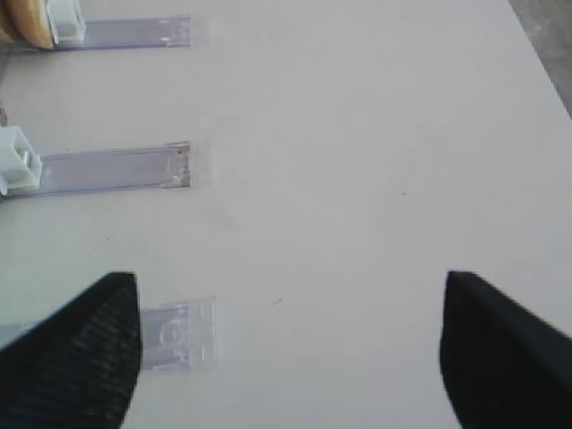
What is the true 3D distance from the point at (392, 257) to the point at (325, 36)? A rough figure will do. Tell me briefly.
The distance separating the point at (392, 257) and the point at (325, 36) is roughly 22 centimeters.
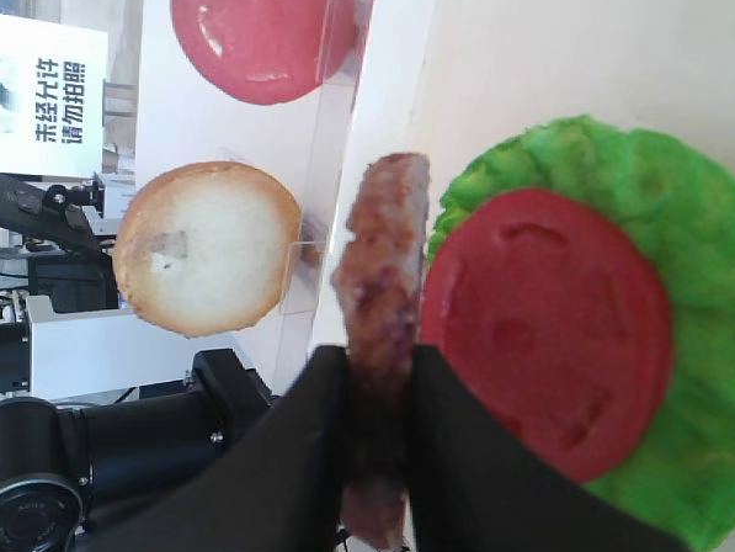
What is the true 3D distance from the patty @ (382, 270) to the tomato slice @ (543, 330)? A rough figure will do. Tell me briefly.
The distance separating the patty @ (382, 270) and the tomato slice @ (543, 330) is roughly 7 centimeters.
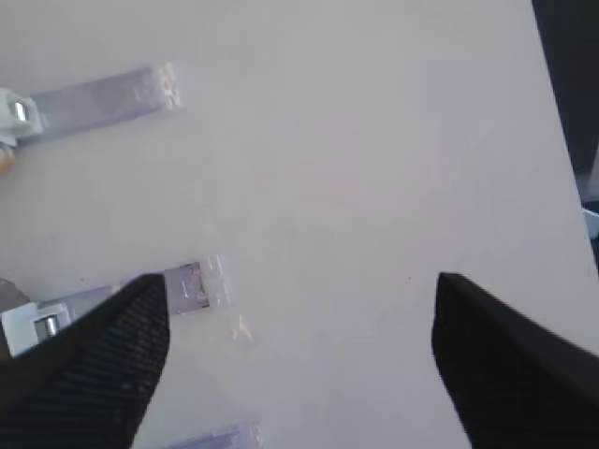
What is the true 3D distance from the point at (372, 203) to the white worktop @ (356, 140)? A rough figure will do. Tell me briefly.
The distance separating the point at (372, 203) and the white worktop @ (356, 140) is roughly 5 centimeters.
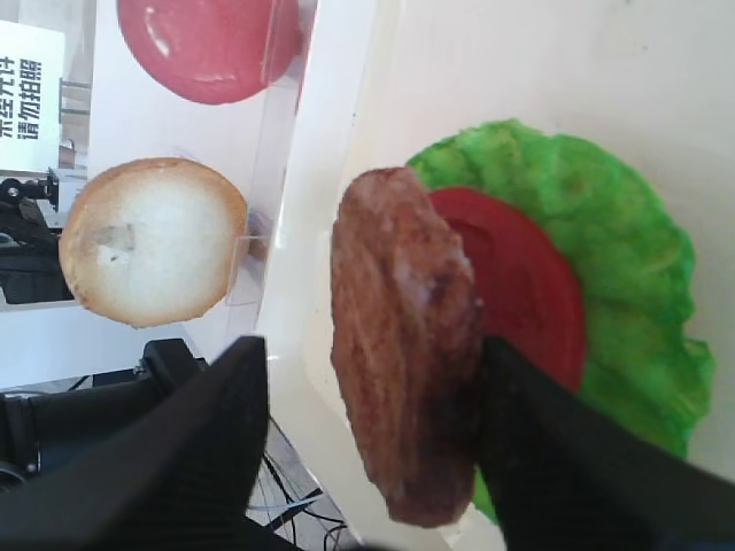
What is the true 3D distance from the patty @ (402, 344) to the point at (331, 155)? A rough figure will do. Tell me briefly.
The distance separating the patty @ (402, 344) and the point at (331, 155) is roughly 16 centimeters.
